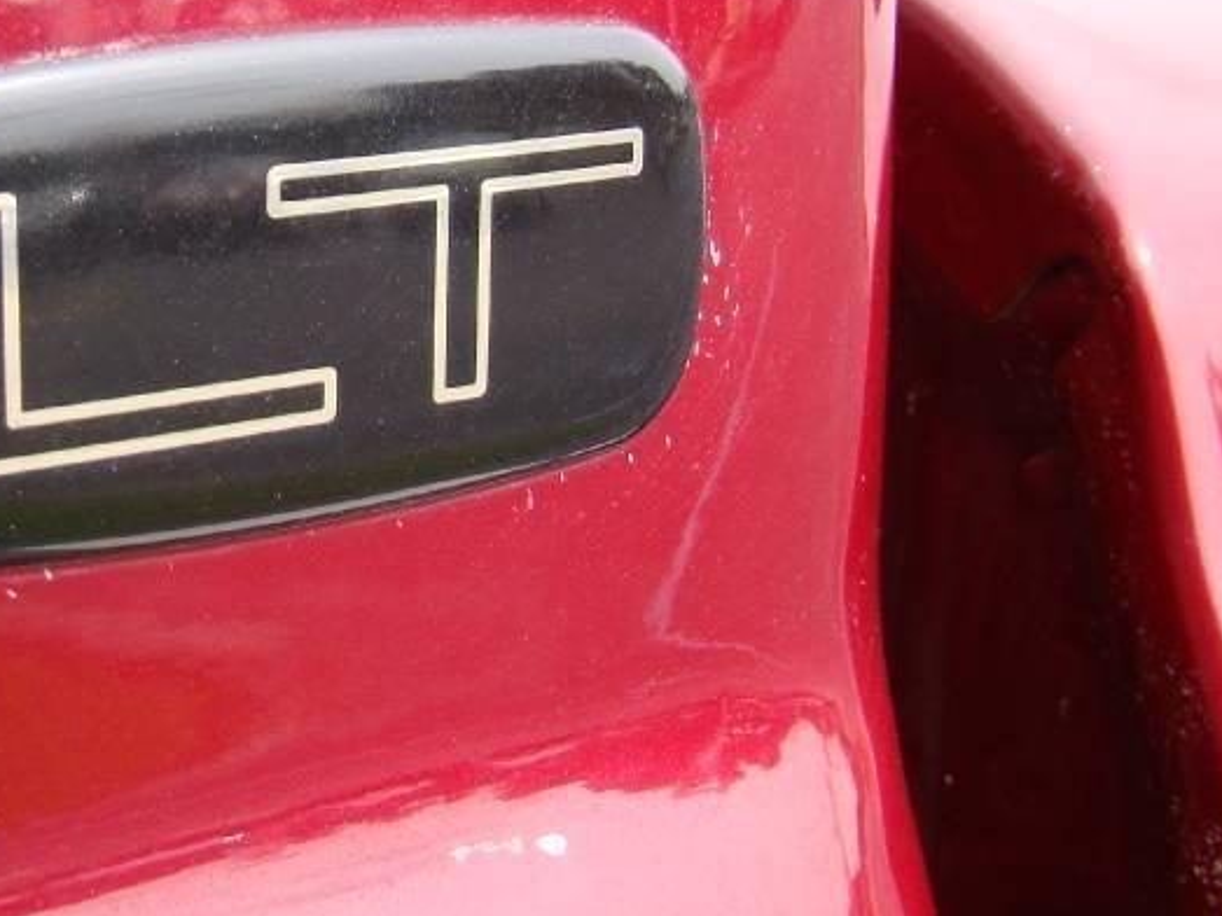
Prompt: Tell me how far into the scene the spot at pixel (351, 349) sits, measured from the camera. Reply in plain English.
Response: The camera is 0.312 meters from the spot at pixel (351, 349).

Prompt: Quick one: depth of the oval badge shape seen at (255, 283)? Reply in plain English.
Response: Its depth is about 0.305 meters.

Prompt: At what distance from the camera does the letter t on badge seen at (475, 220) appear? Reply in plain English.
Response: It's 0.315 meters away.

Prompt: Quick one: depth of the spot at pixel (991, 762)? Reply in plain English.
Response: Its depth is about 0.433 meters.

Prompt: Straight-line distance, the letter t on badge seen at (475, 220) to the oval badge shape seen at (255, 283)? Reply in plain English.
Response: approx 0.026 meters

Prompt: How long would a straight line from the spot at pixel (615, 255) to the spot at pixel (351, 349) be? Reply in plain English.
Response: Looks like 0.034 meters.

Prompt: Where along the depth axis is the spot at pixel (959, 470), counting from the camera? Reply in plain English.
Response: Estimated at 0.432 meters.

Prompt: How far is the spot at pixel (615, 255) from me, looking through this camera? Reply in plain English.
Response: Roughly 0.325 meters.

